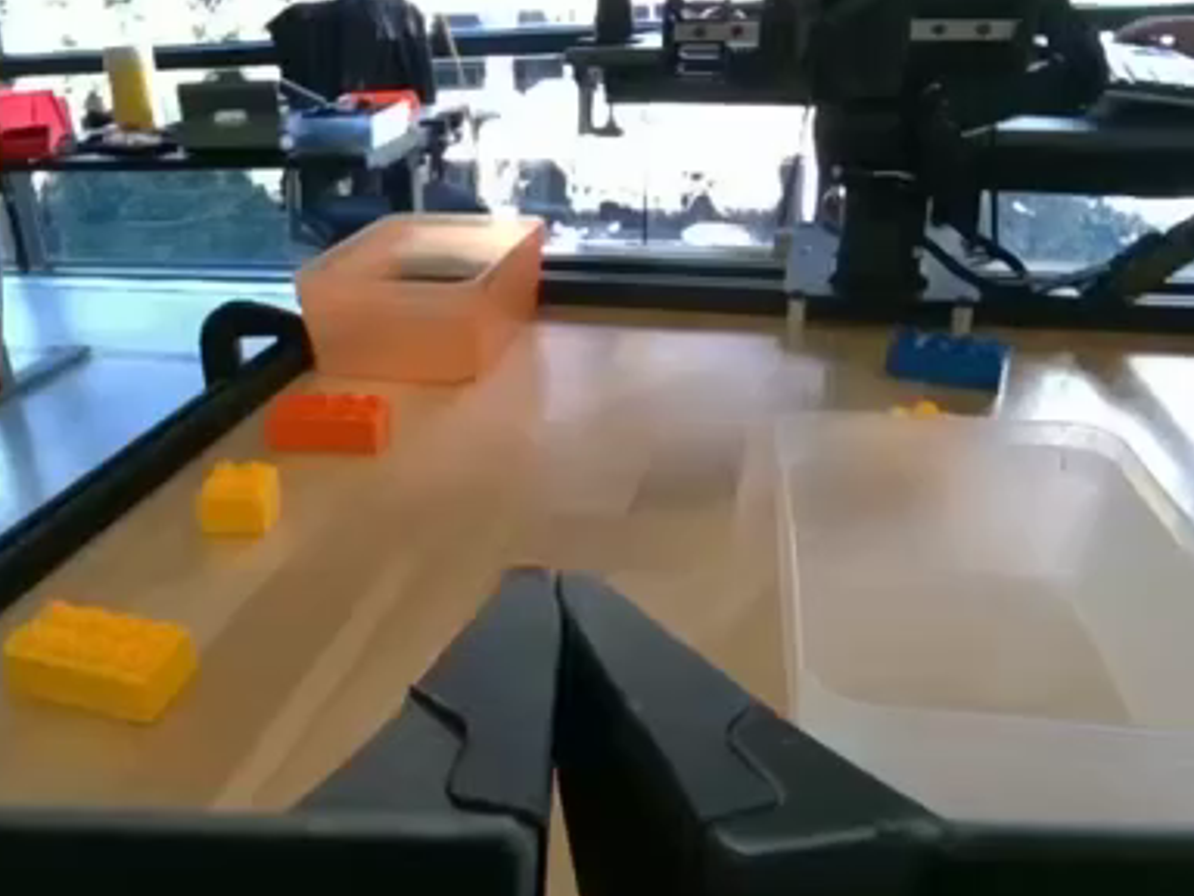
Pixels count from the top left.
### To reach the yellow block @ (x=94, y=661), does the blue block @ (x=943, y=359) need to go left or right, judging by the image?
left

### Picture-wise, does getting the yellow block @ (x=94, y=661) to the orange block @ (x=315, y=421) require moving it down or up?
up

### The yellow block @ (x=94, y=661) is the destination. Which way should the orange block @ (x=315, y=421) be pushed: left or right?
left

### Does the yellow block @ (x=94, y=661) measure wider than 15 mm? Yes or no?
yes

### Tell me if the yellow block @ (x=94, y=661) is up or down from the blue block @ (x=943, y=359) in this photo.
down

